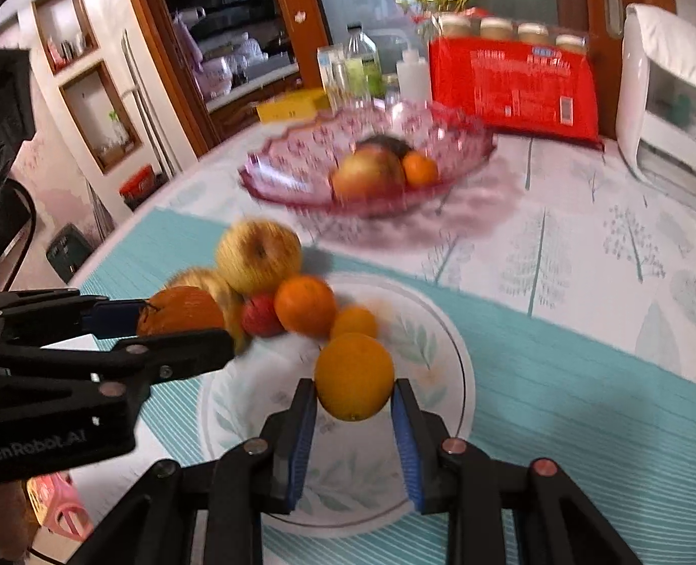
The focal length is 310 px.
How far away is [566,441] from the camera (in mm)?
138

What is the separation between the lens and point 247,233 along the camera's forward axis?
0.230 m

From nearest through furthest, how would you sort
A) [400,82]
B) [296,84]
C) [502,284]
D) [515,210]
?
1. [502,284]
2. [515,210]
3. [400,82]
4. [296,84]

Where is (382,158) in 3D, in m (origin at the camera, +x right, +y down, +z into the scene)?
(0.031, -0.116, 0.271)

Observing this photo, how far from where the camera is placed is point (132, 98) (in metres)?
1.063

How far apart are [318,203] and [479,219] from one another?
162mm

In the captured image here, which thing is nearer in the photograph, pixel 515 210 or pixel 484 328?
pixel 484 328

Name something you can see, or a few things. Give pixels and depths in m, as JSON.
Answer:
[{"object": "smooth round yellow-orange orange", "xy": [354, 375], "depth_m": 0.105}]

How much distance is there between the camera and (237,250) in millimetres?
226

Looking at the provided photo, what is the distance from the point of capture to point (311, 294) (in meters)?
0.215

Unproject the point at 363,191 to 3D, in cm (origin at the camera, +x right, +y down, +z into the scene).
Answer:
(1.4, -8.4, 27.3)

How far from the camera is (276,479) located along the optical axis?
65 millimetres

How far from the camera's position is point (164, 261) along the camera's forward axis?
14.16 inches

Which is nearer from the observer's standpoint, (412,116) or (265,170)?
(265,170)

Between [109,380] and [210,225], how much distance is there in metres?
0.359

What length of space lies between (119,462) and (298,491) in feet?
0.783

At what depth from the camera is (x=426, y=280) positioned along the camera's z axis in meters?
0.247

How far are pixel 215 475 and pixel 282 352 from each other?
0.554 ft
